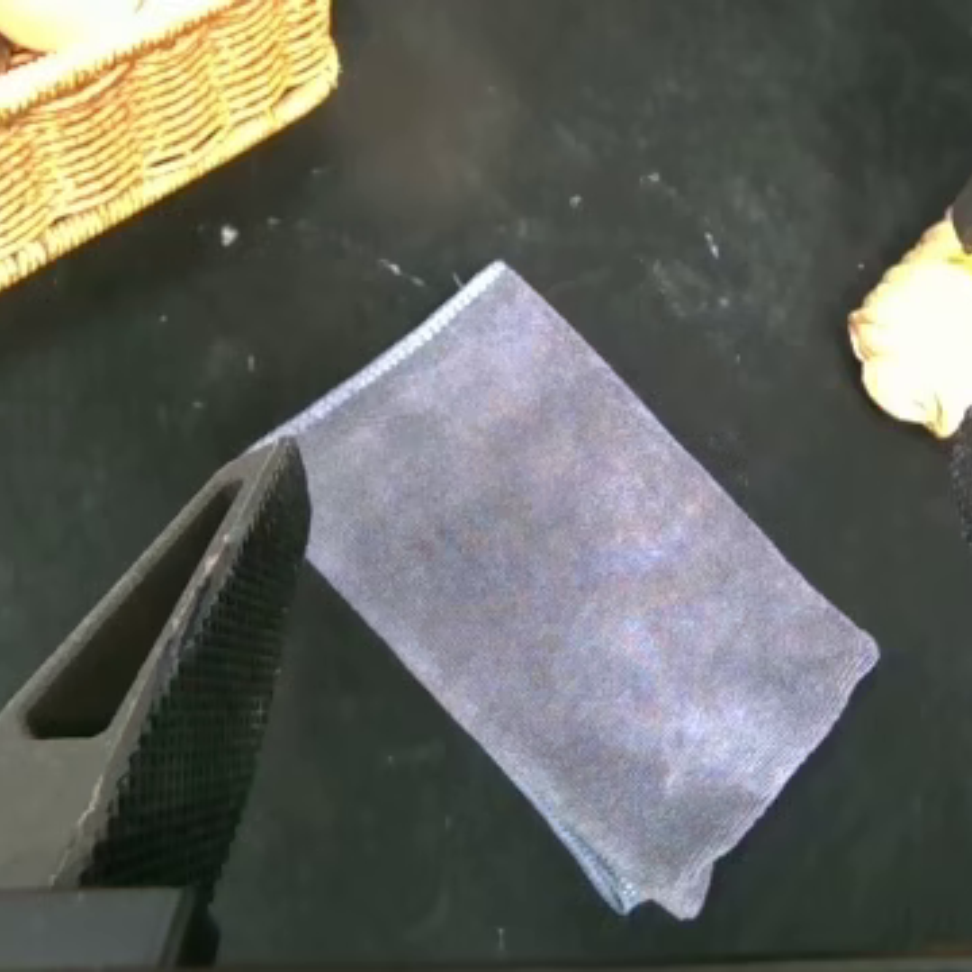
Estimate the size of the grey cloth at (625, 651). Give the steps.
True span ≈ 17.8 cm
Opposite edges: (359, 375), (770, 801)
Span in the image = √((770 − 359)² + (801 − 375)²) = 592 px
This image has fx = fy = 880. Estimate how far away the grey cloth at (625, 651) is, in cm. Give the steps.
Depth = focal length × true span ÷ span in the image = 880 × 17.8 ÷ 592 = 26.5 cm
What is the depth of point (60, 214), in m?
0.262
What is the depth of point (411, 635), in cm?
25.1
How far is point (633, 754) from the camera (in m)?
0.246
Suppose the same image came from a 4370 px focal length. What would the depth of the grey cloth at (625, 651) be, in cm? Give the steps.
Depth = focal length × true span ÷ span in the image = 4370 × 17.8 ÷ 592 = 131.4 cm
